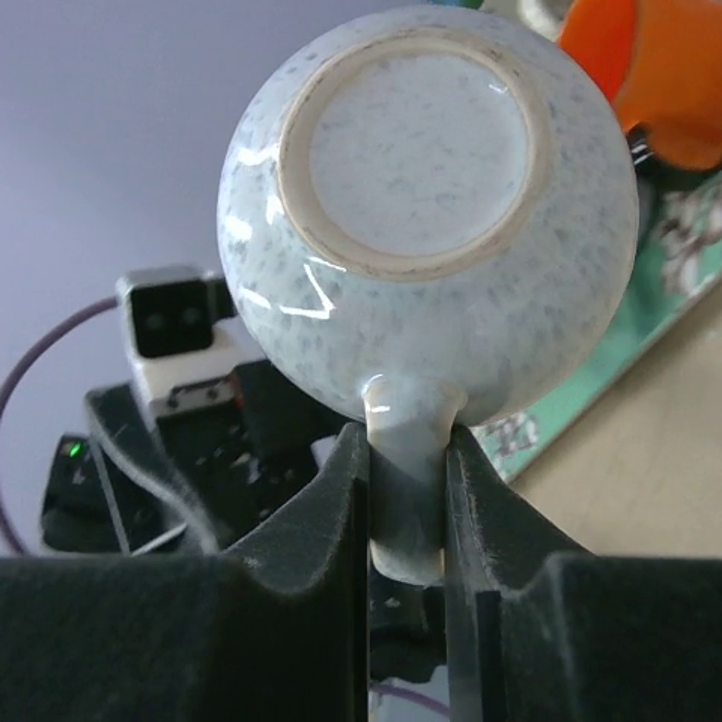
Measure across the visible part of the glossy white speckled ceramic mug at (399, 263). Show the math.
Real span ≈ 7.9 cm
Opposite edges: (229, 149), (566, 374)
Apparent span = √((566 - 229)² + (374 - 149)²) = 405 px
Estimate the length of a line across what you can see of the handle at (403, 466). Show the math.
Real span ≈ 3.9 cm
Opposite edges: (389, 576), (416, 378)
Apparent span = √((416 - 389)² + (576 - 378)²) = 200 px
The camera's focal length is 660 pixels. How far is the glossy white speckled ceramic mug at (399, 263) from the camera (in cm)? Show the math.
Depth = focal length · real span / apparent span = 660 · 7.9 / 405 = 12.9 cm
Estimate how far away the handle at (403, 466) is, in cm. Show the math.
Depth = focal length · real span / apparent span = 660 · 3.9 / 200 = 12.9 cm
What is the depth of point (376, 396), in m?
0.122
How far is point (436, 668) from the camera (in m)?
0.494
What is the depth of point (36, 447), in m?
0.689
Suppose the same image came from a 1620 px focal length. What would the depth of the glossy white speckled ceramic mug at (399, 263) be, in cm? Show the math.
Depth = focal length · real span / apparent span = 1620 · 7.9 / 405 = 31.6 cm
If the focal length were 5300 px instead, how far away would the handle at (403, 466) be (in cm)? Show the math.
Depth = focal length · real span / apparent span = 5300 · 3.9 / 200 = 103.3 cm
